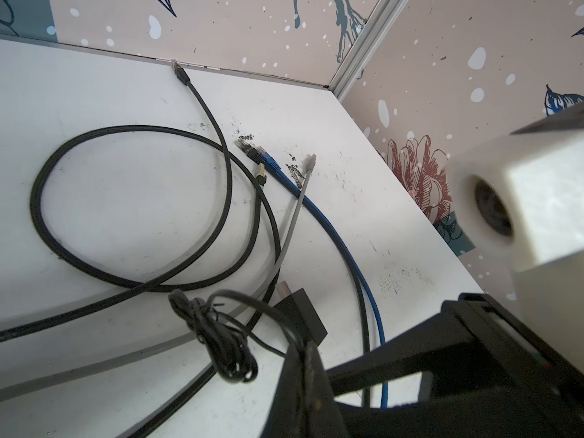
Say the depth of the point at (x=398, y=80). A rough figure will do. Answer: 57cm
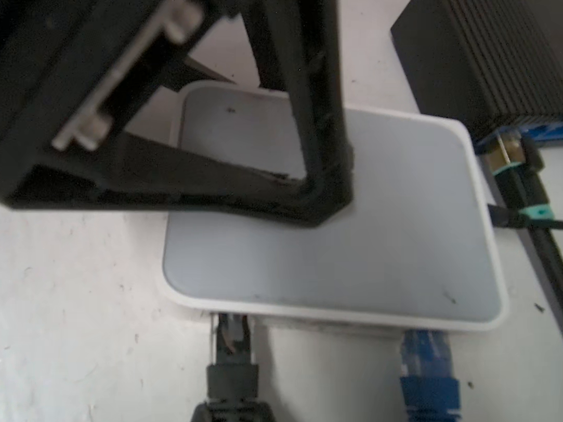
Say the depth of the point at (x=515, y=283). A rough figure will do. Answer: 14cm
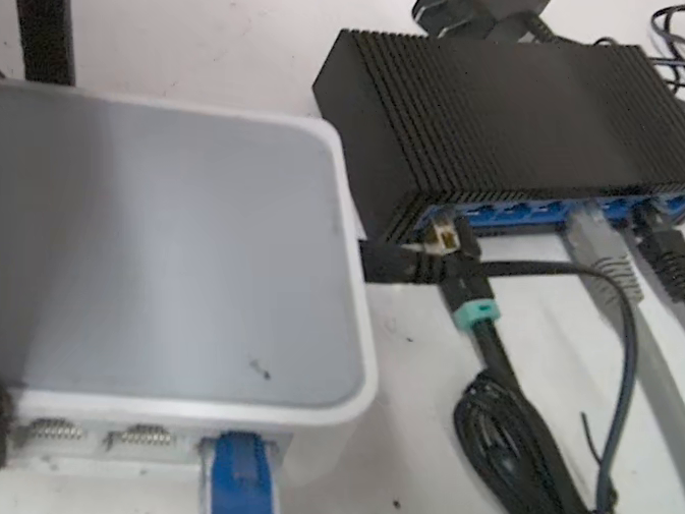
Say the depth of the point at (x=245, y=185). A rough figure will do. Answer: 13cm
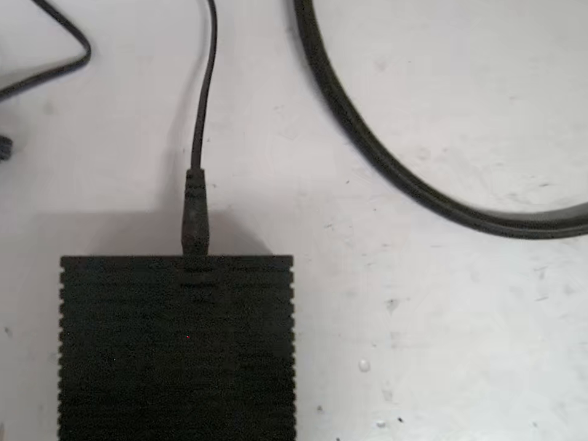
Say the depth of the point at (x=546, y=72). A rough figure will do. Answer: 18cm
